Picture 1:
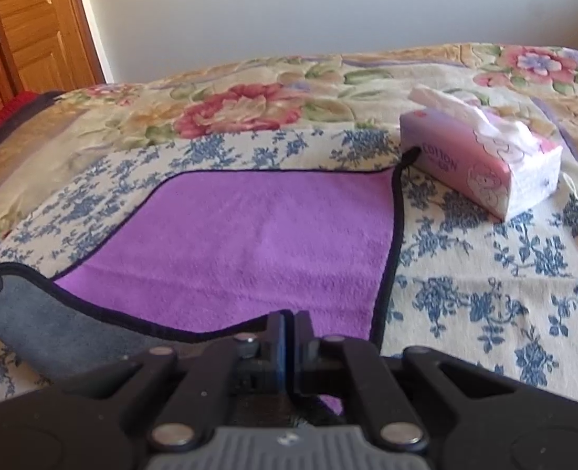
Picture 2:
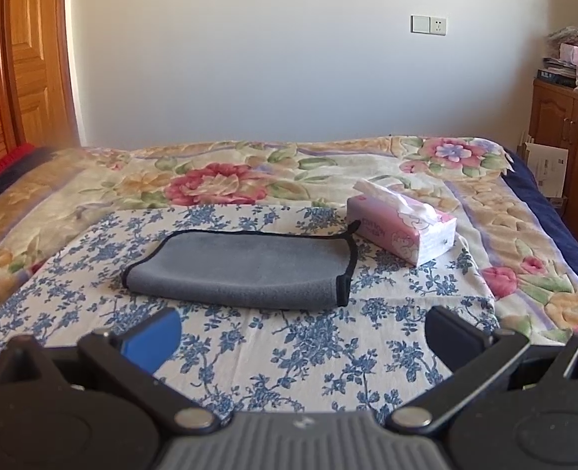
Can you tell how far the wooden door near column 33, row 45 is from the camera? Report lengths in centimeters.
139.1cm.
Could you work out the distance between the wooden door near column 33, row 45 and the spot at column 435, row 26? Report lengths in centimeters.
202.6cm.
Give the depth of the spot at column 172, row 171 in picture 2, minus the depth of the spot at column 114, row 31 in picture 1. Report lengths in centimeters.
-73.0cm.
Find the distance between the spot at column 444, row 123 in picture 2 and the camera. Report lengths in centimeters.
166.3cm.
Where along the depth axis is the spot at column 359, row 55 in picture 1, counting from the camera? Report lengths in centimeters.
79.3cm.
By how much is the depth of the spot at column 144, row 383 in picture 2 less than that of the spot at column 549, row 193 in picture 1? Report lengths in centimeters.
25.5cm.
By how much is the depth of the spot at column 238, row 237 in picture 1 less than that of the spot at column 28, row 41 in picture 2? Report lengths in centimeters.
99.1cm.
